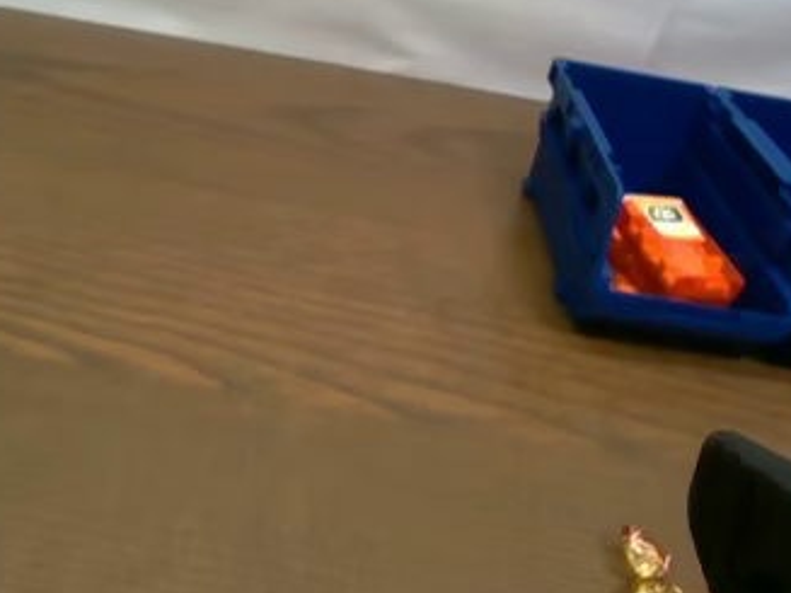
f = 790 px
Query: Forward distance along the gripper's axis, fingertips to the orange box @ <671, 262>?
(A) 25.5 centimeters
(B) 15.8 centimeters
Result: A
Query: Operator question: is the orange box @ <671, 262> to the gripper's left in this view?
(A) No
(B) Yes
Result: A
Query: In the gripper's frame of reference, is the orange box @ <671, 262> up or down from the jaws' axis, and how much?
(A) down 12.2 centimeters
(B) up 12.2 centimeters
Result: A
